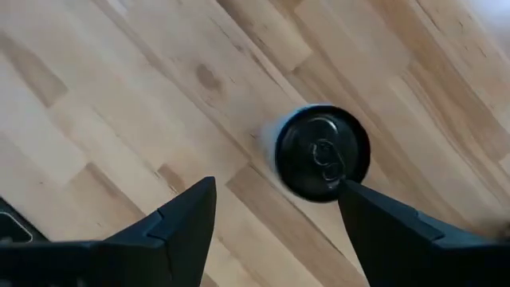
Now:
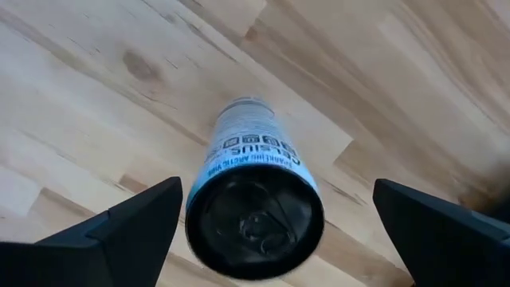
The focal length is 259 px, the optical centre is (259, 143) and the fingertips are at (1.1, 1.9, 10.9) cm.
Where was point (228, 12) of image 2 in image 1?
[283, 53]
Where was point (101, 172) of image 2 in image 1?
[145, 158]
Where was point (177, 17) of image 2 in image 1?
[245, 48]
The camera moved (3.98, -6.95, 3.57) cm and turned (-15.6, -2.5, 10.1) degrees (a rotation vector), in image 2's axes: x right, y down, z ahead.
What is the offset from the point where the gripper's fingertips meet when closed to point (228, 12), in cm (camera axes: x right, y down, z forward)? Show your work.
In image 1: (283, 53)
Lens distortion: small
Without the rotation = (283, 53) rotated by (15.6, 2.5, -10.1) degrees = (273, -42)
Parallax in y = -42 − 12 = -54 px
Pixels from centre = -42 − 143 = -185 px
Depth = (focal length × move down − pixels from centre × move ahead) ÷ parallax = (259 × (-6.95) − (-185) × 3.57) ÷ (-54) = (-1800.05 − (-660.45)) ÷ (-54) = -1139.6 ÷ (-54) = 21.1 cm
Right of the camera = (x − centre x) × depth ÷ focal length = (228 − 259) × 21.1 ÷ 259 = -2.5 cm
Down from the camera = (y − centre y) × depth ÷ focal length = (12 − 143) × 21.1 ÷ 259 = -10.7 cm
Offset = (right, down, depth) − fingertips = (-2.5, -10.7, 21.1) − (1.1, 1.9, 10.9) = (-3.6, -12.6, 10.2) cm
Is that point where the fingertips would close? no
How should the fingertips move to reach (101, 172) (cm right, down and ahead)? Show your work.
In image 1: (145, 158)
Lens distortion: small
Without the rotation = (145, 158) rotated by (15.6, 2.5, -10.1) degrees = (155, 106)
Parallax in y = 106 − 172 = -66 px
Pixels from centre = 106 − 143 = -37 px
Depth = (focal length × move down − pixels from centre × move ahead) ÷ parallax = (259 × (-6.95) − (-37) × 3.57) ÷ (-66) = (-1800.05 − (-132.09)) ÷ (-66) = -1667.96 ÷ (-66) = 25.3 cm
Right of the camera ≈ -15.6 cm
Down from the camera ≈ 2.9 cm
Offset = (right, down, depth) − fingertips = (-15.6, 2.9, 25.3) − (1.1, 1.9, 10.9) = (-16.7, 1.0, 14.4) cm
Is that point where the fingertips would close? no
